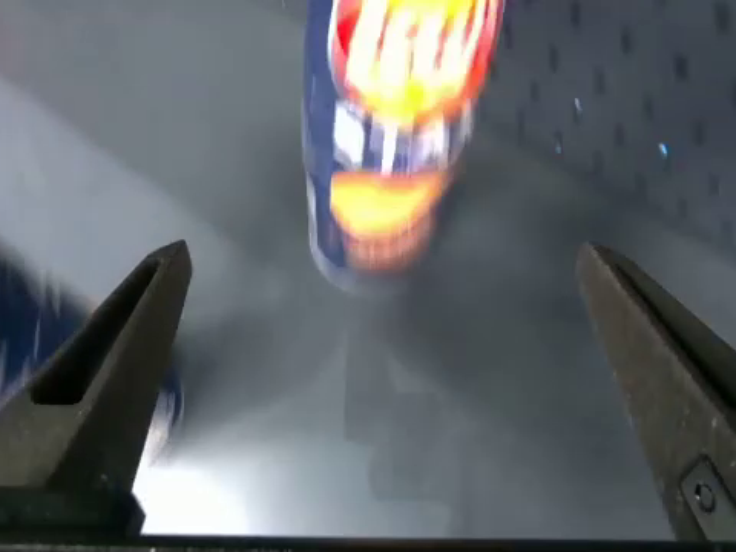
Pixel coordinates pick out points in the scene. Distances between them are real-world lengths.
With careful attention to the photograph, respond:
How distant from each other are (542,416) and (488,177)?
13.5 cm

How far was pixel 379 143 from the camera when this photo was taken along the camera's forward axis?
15.2 centimetres

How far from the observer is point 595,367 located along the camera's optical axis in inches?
10.30

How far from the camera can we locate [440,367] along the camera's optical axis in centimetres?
25.5

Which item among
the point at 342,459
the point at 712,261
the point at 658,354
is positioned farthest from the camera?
the point at 712,261

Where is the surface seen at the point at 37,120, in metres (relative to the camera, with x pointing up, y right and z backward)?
(0.097, -0.205, -0.306)

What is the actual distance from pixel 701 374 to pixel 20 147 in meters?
0.351

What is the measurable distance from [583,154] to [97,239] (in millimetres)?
276

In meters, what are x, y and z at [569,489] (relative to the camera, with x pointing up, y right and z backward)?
(-0.098, 0.092, -0.238)

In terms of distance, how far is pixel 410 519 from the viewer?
22.7 cm

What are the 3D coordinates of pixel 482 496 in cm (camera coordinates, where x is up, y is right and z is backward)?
(-10.0, 5.2, -23.3)

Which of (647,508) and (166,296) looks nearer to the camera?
(166,296)

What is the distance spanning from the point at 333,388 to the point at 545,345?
0.110 m

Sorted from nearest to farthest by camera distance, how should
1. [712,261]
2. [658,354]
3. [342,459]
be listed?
1. [658,354]
2. [342,459]
3. [712,261]

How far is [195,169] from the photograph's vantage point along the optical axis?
29.7cm

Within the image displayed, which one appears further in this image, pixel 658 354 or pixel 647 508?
pixel 647 508

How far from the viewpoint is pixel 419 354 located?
25.6 centimetres

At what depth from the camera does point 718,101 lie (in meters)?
0.236

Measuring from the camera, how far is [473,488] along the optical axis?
234mm

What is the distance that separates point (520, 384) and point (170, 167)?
9.03 inches

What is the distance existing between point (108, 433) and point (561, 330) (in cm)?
23.4

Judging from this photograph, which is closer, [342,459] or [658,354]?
[658,354]

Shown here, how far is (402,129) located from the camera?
146 mm
